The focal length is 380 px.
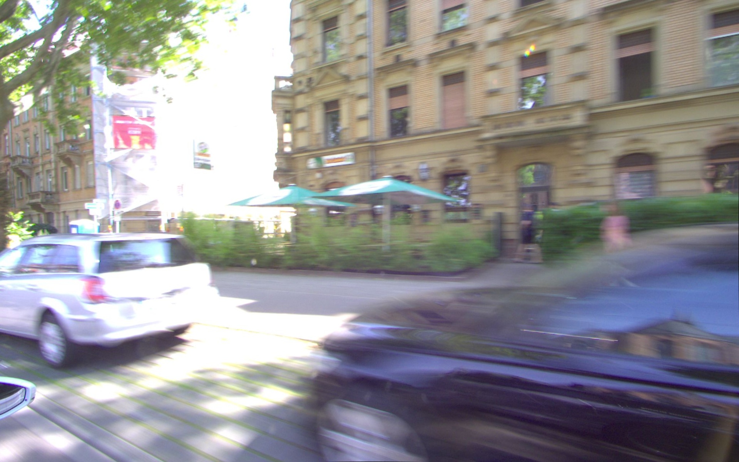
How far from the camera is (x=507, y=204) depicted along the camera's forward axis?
46.6 feet

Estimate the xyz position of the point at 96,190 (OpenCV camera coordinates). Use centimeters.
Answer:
(-2189, -366, 3021)

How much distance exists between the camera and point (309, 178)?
1886cm

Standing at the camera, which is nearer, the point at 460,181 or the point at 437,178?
the point at 437,178

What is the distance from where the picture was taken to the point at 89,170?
1214 inches

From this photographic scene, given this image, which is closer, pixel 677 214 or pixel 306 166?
pixel 677 214

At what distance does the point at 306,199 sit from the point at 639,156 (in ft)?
38.3

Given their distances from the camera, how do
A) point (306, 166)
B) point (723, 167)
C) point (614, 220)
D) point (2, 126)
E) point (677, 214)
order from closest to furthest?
point (614, 220) < point (677, 214) < point (2, 126) < point (723, 167) < point (306, 166)

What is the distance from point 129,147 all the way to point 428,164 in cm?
2114

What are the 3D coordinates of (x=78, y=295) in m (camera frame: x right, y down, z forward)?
(-3.10, 0.59, 4.01)

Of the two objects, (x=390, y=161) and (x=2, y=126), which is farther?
(x=390, y=161)

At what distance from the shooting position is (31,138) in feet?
120

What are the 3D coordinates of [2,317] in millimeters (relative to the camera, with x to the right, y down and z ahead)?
(-4764, 987, 4903)

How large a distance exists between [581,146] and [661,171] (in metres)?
2.64

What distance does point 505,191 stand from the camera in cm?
1422

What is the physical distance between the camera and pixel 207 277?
17.4 feet

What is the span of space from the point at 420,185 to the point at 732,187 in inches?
470

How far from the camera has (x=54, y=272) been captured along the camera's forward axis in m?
4.44

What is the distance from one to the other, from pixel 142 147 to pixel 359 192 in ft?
67.4

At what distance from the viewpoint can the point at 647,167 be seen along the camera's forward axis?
1238 centimetres

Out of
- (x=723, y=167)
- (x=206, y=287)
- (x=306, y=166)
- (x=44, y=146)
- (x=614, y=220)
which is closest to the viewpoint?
(x=206, y=287)

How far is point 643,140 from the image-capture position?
1214cm

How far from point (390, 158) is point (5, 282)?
13.8m
